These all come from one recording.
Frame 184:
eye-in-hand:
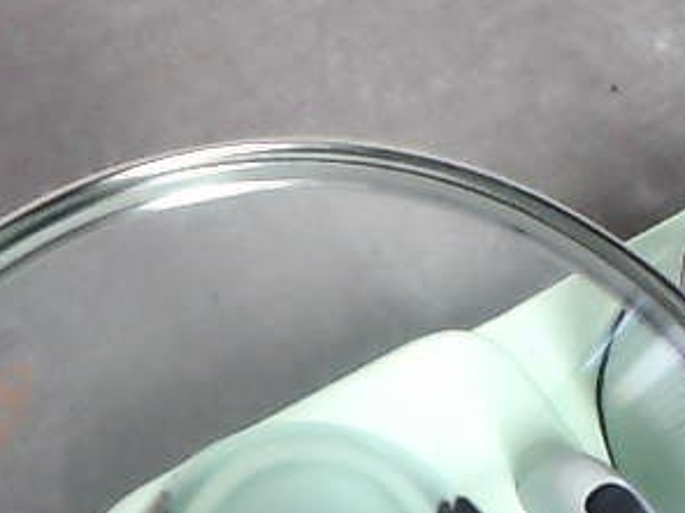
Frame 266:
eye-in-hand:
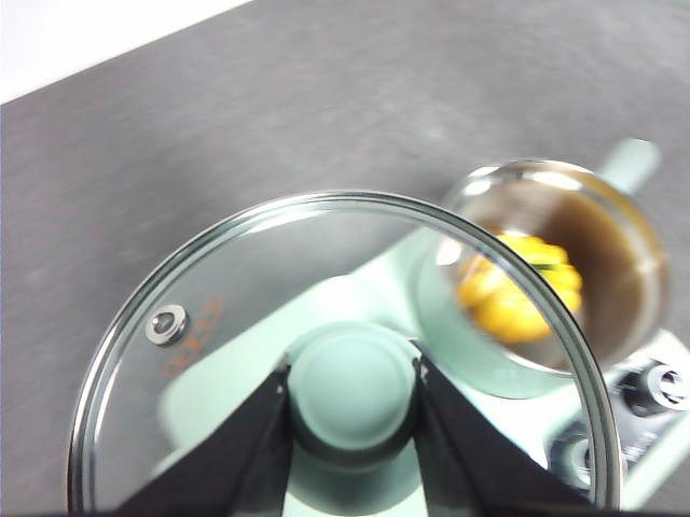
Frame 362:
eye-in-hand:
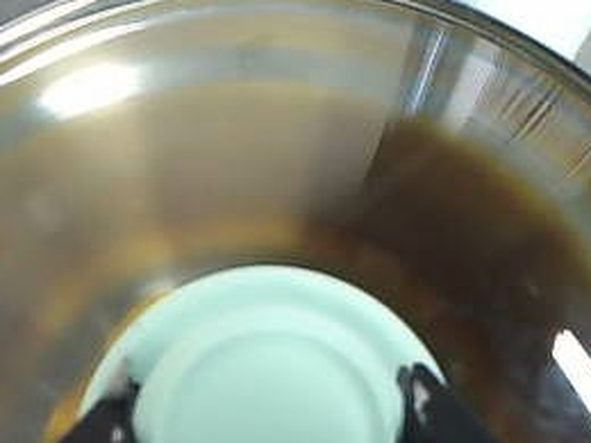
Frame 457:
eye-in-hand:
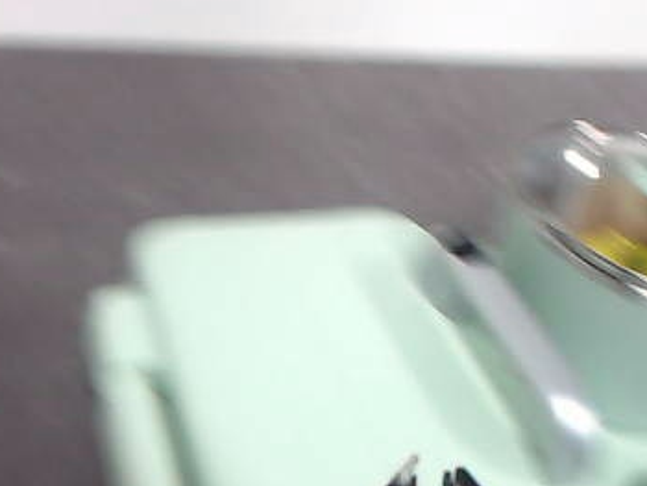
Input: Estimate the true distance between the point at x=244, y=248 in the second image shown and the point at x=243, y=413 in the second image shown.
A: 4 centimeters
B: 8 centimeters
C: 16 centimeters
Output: B
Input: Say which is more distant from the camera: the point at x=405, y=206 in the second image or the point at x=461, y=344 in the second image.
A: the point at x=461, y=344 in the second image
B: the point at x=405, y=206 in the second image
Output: A
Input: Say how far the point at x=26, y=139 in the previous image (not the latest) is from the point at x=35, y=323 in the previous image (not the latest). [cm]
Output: 3 centimeters
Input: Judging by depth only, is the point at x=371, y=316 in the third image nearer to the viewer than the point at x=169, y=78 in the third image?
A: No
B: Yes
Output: B
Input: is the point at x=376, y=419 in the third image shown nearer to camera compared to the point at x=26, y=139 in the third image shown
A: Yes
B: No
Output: A
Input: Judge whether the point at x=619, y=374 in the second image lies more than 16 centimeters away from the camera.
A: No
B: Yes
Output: B
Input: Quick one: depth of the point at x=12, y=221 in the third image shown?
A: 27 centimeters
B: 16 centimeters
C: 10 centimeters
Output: B
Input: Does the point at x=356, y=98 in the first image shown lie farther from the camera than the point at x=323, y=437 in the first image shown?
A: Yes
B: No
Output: A
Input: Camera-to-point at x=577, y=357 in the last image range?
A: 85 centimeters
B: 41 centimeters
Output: B
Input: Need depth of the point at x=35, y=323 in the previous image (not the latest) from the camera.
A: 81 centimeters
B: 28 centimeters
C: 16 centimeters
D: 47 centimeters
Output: C
